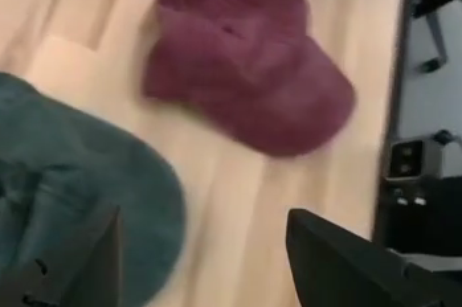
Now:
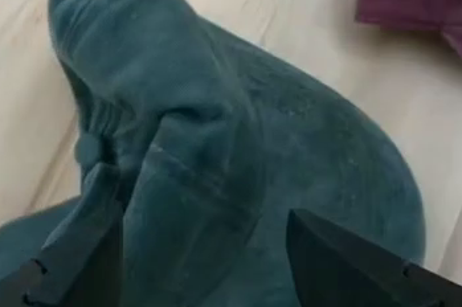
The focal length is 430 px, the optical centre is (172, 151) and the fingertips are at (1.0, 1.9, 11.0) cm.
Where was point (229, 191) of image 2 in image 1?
[85, 204]
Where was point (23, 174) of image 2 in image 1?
out of view
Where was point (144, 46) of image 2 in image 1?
[30, 133]
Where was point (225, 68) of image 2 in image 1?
[75, 139]
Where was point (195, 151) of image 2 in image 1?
[64, 186]
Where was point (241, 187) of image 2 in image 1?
[91, 201]
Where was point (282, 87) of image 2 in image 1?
[103, 139]
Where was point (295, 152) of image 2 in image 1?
[114, 176]
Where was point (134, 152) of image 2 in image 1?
[21, 188]
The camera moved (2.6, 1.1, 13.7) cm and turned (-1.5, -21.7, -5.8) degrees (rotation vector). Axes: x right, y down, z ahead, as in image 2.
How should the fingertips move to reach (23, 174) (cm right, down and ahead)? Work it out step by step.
In image 1: out of view, so can't triangulate
Depth by eye ≈ 21.4 cm
Right of the camera = (x - centre x) × depth / focal length = (23 - 172) × 21.4 / 430 = -7.4 cm
Down from the camera = (y - centre y) × depth / focal length = (174 - 151) × 21.4 / 430 = 1.1 cm
Offset = (right, down, depth) - fingertips = (-7.4, 1.1, 21.4) - (1.0, 1.9, 11.0) = (-8.4, -0.8, 10.4) cm
Would closing now pinch that exact spot? no
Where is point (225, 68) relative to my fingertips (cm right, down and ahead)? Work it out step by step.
In image 1: (75, 139)
Lens distortion: small
Corrected for the turn = (75, 139) rotated by (1.5, 21.7, 5.8) degrees = (242, 126)
Disparity in y = 126 - 68 = 58 px
Pixels from centre = 126 - 151 = -25 px
Depth = (focal length × move down - pixels from centre × move ahead) / disparity = (430 × 1.1 - (-25) × 13.7) / 58 = (473 - (-342.5)) / 58 = 815.5 / 58 = 14.1 cm
Right of the camera = (x - centre x) × depth / focal length = (225 - 172) × 14.1 / 430 = 1.7 cm
Down from the camera = (y - centre y) × depth / focal length = (68 - 151) × 14.1 / 430 = -2.7 cm
Offset = (right, down, depth) - fingertips = (1.7, -2.7, 14.1) - (1.0, 1.9, 11.0) = (0.7, -4.6, 3.1) cm
Would closing now pinch that exact spot? no
